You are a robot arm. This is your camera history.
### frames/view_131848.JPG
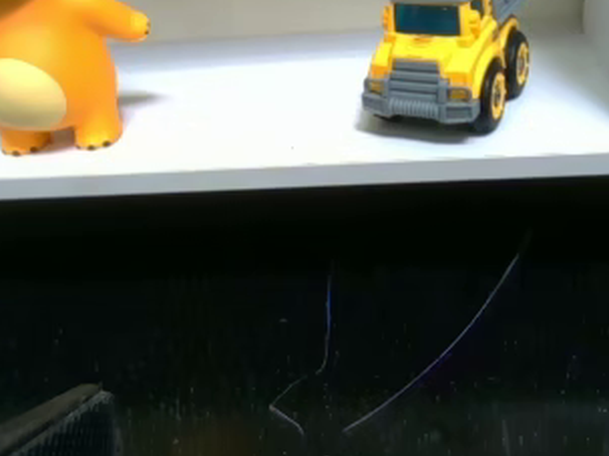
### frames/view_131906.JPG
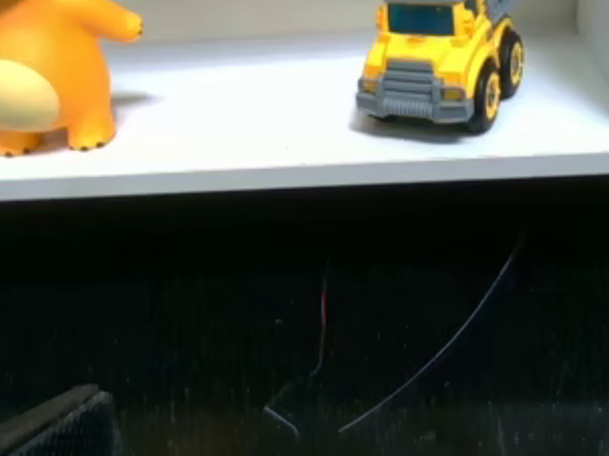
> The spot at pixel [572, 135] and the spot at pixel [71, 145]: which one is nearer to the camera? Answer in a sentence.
The spot at pixel [572, 135] is closer to the camera.
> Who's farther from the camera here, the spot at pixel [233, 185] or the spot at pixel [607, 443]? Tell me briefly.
the spot at pixel [233, 185]
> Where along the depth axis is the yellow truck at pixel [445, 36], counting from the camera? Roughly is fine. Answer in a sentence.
I'd say 28 centimeters.
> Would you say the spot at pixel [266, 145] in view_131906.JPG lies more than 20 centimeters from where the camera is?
Yes.
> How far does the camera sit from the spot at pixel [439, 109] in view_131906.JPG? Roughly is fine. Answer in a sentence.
That's 28 centimeters.
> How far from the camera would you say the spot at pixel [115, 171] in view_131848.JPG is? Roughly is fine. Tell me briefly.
Estimated at 32 centimeters.
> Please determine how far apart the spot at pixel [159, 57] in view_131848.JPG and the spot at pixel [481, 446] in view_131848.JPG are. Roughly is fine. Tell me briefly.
Around 34 centimeters.
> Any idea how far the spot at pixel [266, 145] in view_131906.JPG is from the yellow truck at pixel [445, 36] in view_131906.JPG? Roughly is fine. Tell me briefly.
Around 10 centimeters.
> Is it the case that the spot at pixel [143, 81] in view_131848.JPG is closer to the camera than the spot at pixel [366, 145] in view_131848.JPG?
No.
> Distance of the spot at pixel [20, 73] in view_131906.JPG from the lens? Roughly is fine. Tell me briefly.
Approximately 31 centimeters.
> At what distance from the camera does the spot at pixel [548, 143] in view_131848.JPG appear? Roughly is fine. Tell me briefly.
28 centimeters from the camera.
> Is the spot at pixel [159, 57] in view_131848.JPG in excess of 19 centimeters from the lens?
Yes.
